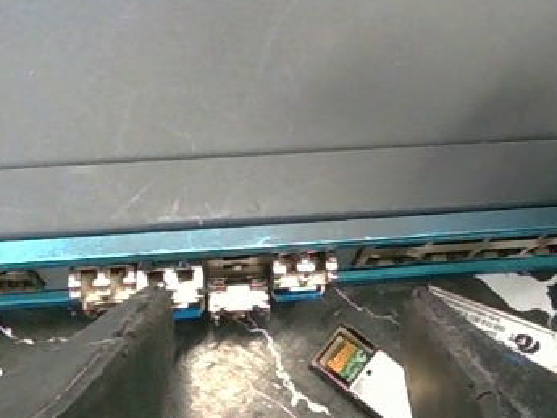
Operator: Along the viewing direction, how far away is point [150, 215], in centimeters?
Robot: Close to 14.5cm.
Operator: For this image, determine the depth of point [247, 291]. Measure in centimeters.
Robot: 16.3cm or so.
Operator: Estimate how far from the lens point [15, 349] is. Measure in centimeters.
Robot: It's roughly 17.5cm from the lens.
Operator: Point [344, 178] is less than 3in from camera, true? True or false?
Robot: false
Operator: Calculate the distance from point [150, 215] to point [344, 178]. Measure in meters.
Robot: roughly 0.042m
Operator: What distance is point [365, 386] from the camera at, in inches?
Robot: Somewhere near 6.6in.
